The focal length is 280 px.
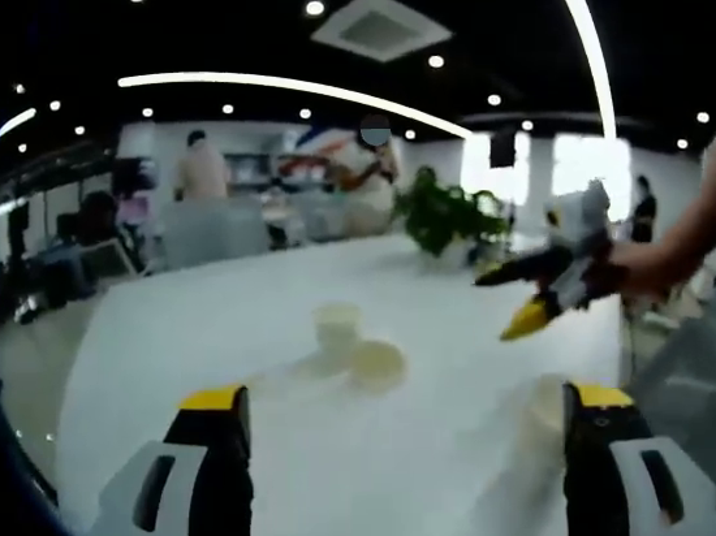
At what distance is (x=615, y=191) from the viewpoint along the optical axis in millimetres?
3054

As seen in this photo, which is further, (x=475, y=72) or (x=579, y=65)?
(x=475, y=72)

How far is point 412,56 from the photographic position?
2.80 m

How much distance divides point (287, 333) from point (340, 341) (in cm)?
16.1

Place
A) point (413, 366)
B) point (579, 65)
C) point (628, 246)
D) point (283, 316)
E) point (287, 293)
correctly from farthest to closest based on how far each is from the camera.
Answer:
1. point (579, 65)
2. point (287, 293)
3. point (283, 316)
4. point (413, 366)
5. point (628, 246)

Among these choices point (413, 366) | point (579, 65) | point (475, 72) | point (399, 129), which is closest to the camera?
point (413, 366)

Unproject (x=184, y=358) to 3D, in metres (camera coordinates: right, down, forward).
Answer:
(-0.302, 0.149, 0.387)

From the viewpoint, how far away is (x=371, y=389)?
341mm

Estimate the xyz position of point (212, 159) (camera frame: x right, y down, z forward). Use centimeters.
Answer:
(-132.3, -94.6, 208.8)

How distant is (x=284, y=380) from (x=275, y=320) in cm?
19.9

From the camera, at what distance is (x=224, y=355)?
1.338ft

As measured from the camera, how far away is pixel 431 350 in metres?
0.42

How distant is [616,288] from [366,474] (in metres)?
0.32

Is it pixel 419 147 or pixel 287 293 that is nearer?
pixel 287 293

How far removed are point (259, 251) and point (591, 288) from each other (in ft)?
3.75

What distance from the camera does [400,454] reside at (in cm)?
23.3

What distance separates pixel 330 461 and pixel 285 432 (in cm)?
6.4

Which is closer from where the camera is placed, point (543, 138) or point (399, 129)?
point (543, 138)

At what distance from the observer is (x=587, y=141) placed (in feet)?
10.72

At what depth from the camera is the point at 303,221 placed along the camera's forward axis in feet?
8.73

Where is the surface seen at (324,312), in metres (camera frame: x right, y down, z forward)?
(-0.048, 0.064, 0.391)

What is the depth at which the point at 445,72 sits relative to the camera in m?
3.11

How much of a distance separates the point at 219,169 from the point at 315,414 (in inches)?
96.72
